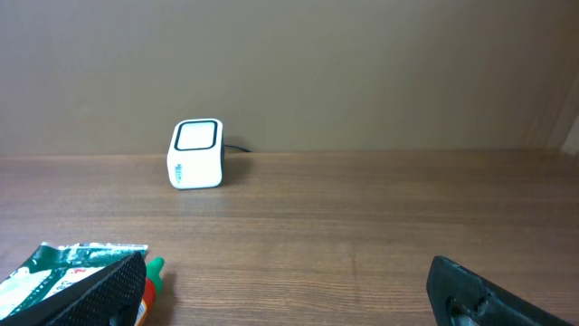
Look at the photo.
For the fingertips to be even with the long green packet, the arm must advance 19 cm.
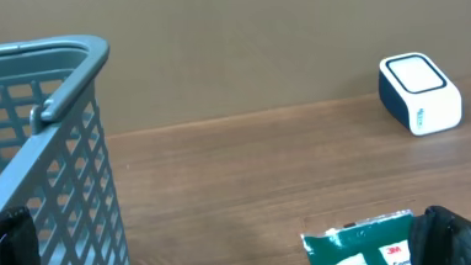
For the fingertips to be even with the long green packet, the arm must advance 23 cm.
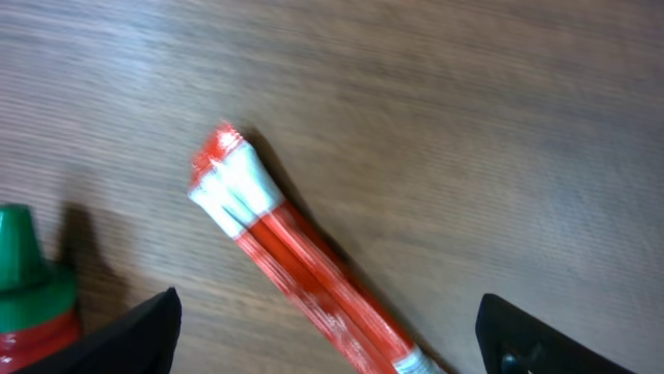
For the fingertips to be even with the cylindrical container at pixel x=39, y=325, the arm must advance 2 cm.
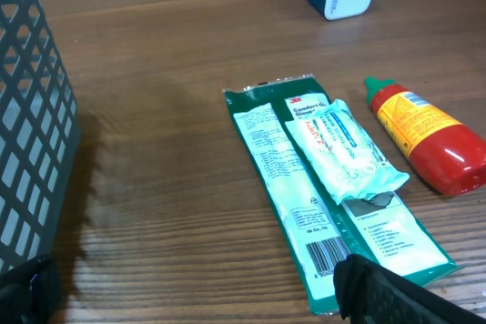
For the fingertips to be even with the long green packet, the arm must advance 16 cm.
